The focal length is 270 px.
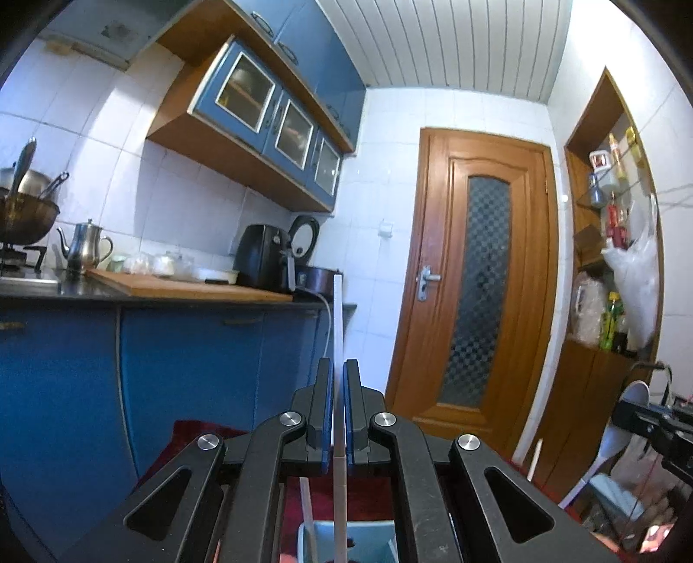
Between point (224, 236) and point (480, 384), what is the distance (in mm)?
1520

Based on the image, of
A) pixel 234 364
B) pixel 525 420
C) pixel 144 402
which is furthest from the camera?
pixel 525 420

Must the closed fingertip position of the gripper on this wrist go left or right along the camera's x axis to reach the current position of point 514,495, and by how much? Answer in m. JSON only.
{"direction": "right", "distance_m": 0.045}

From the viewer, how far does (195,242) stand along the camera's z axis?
103.7 cm

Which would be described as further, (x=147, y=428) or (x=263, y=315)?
(x=263, y=315)

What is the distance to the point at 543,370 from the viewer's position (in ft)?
3.61

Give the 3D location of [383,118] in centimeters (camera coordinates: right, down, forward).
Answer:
(28.8, -118.8, 148.9)

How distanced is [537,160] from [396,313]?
1297mm

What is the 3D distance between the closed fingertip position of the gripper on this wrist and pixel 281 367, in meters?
0.86

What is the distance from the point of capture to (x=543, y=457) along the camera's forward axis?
2.643 ft

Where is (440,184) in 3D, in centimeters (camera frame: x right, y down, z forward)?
(56.4, -63.0, 134.0)

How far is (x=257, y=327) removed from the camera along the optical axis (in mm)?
776

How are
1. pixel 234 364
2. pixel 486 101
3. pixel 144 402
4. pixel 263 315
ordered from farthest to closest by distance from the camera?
pixel 486 101 → pixel 263 315 → pixel 234 364 → pixel 144 402

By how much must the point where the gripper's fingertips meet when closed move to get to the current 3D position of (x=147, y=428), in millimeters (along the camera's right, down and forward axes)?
(-427, 257, 292)

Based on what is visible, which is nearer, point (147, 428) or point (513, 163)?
point (147, 428)

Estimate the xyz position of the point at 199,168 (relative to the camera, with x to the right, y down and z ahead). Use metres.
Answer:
(-0.617, -0.562, 0.959)

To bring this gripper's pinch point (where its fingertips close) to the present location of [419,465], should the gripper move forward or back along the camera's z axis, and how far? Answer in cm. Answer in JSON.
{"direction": "back", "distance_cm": 7.3}

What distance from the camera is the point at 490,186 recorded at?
1.24m

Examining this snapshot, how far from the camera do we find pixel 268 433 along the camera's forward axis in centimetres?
7.0

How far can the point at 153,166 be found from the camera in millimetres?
749

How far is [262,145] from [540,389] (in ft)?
5.85

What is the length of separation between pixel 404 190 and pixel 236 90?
3.475 feet

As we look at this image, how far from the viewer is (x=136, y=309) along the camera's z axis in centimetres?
40.0

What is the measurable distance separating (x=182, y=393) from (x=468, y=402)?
134.0 cm

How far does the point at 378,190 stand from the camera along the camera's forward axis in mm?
1492

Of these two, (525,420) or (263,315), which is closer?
(263,315)

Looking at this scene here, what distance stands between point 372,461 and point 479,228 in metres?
1.47
